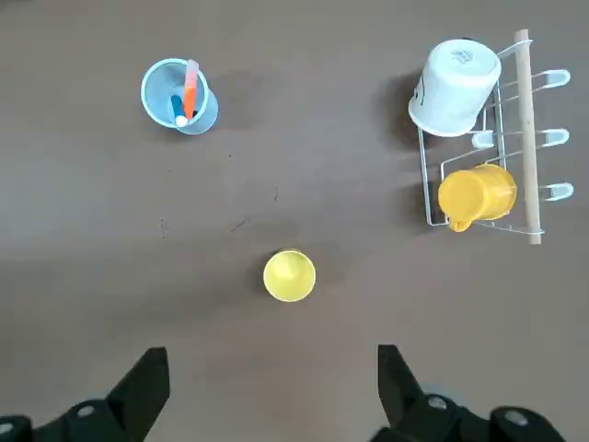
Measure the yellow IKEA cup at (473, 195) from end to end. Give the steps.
Physical size ≈ 9.5 cm
Edges: (441, 207), (513, 181)
Apparent size = √((513 - 441)² + (207 - 181)²) = 77 px
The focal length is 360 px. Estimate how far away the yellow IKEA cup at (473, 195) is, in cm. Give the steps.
Distance from the camera = focal length · physical size / apparent size = 360 · 9.5 / 77 = 44.4 cm
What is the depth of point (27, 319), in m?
0.601
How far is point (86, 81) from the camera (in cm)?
55.8
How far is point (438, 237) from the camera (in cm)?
59.5
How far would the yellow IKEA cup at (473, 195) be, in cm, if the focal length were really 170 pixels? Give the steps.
Distance from the camera = focal length · physical size / apparent size = 170 · 9.5 / 77 = 21.0 cm
